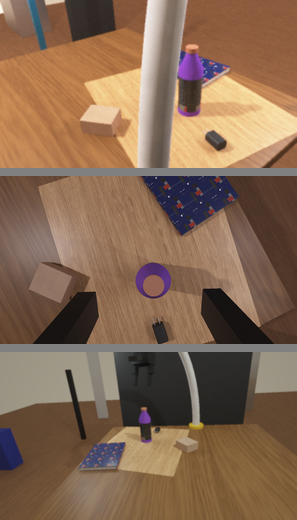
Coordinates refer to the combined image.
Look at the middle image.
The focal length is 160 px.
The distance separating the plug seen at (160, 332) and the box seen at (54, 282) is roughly 280 mm.
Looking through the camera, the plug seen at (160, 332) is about 397 mm away.
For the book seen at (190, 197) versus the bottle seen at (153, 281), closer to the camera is the bottle.
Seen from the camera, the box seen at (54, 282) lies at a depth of 387 mm.
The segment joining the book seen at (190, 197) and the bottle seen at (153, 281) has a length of 270 mm.
